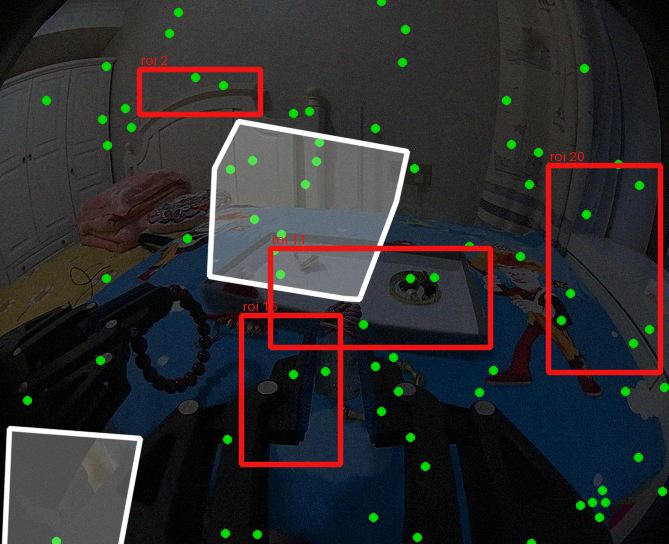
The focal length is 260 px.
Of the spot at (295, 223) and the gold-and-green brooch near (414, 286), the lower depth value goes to the gold-and-green brooch near (414, 286).
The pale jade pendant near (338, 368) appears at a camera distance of 111 mm.
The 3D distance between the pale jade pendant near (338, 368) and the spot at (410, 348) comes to 121 mm.
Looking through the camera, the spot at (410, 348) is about 212 mm away.
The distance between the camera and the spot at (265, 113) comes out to 981 mm.
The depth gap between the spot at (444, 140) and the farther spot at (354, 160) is 150 mm.
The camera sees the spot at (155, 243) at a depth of 790 mm.
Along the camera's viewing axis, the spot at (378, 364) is 94 mm out.
